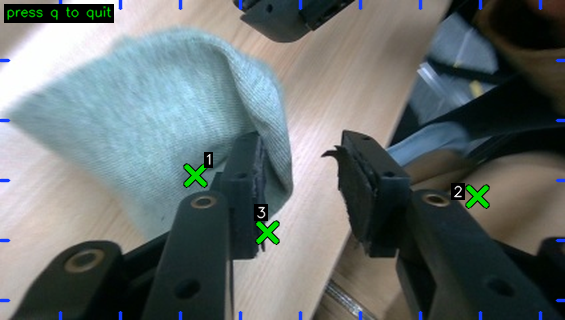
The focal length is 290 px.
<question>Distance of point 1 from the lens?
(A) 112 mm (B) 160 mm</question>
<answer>A</answer>
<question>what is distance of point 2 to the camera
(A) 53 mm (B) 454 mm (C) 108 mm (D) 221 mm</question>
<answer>D</answer>
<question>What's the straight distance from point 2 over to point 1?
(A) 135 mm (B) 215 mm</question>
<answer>B</answer>
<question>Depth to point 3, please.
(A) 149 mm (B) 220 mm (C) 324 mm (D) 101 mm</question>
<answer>A</answer>
